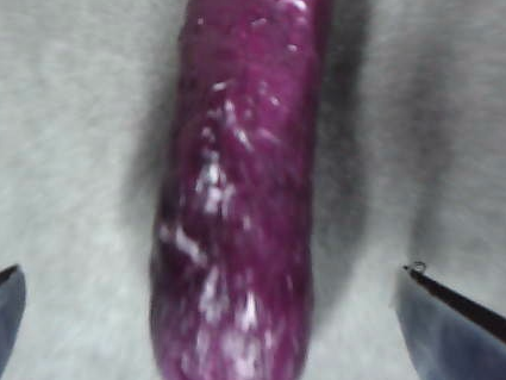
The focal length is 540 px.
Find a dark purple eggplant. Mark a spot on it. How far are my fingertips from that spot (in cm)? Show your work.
Where the fingertips would meet: pixel (216, 279), depth ≈ 13.4 cm
Dark purple eggplant: pixel (232, 284), depth ≈ 11.7 cm
Forward = object depth - fingertip depth = 11.7 - 13.4 = -1.7 cm
Right of the fingertips ≈ 0.4 cm
Down from the fingertips ≈ -0.2 cm
Straight-line distance = √(forward² + right² + down²) = √((-1.7)² + 0.4² + (-0.2)²) = 1.8 cm
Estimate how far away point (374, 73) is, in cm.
14.1
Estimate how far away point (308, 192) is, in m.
0.124
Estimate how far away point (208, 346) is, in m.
0.121
